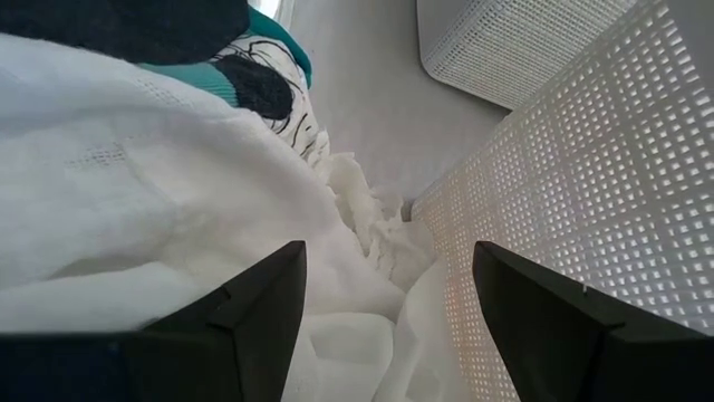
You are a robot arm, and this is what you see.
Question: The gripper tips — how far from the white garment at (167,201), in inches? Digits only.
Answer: 2.6

